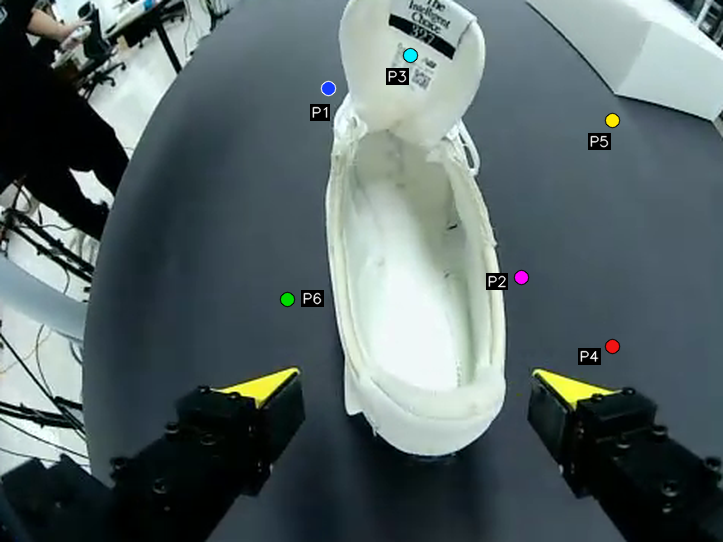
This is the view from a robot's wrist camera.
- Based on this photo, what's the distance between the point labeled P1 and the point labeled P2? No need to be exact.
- The point labeled P1 and the point labeled P2 are 29 centimeters apart.
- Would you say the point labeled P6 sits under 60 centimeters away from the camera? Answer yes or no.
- Yes
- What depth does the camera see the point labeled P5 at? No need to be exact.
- The distance between the lens and the point labeled P5 is 27 centimeters.
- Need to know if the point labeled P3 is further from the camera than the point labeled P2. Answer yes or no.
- No
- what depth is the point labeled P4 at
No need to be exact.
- The depth of the point labeled P4 is 18 centimeters.
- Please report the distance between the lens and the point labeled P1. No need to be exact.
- Along the camera's viewing axis, the point labeled P1 is 32 centimeters out.
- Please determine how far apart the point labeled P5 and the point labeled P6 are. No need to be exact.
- Measured point to point, the point labeled P5 and the point labeled P6 are 42 centimeters apart.
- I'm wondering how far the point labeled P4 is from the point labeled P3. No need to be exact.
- The straight-line distance between the point labeled P3 and the point labeled P4 is 24 centimeters.
